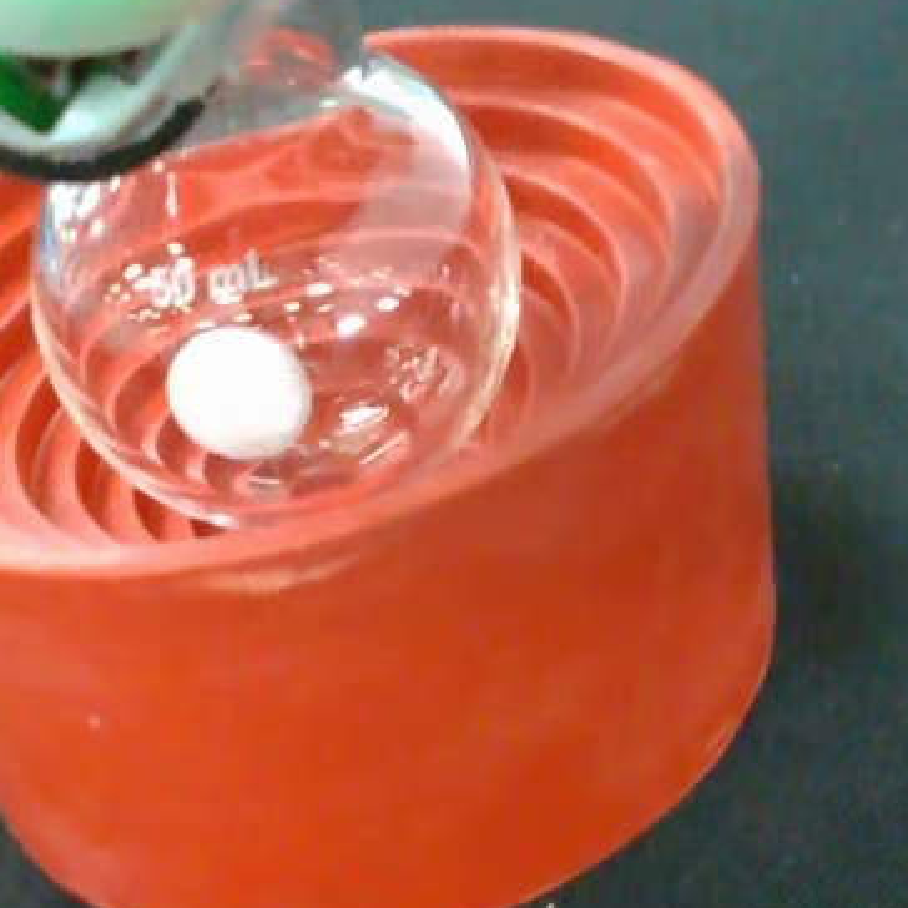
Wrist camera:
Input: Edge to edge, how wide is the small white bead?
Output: 0.5 inches
